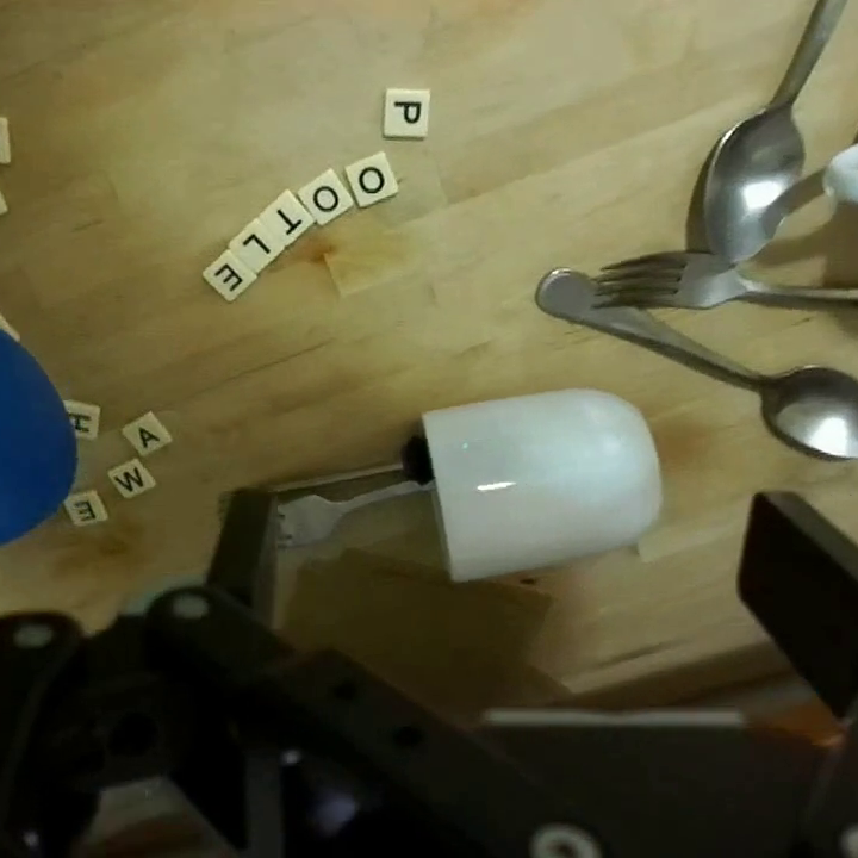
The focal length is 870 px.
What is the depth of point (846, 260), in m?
0.402
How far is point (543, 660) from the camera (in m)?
0.525
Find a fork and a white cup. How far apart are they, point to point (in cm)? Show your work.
Fork: at (692, 281), depth ≈ 40.3 cm
White cup: at (549, 490), depth ≈ 38.1 cm
Difference in the image plane ≈ 11.9 cm
Depth difference = 40.3 - 38.1 = 2.2 cm
Distance = sqrt(difference in the image plane^2 + depth difference^2) = sqrt(11.9^2 + 2.2^2) = 12.1 cm
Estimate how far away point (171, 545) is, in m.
0.480
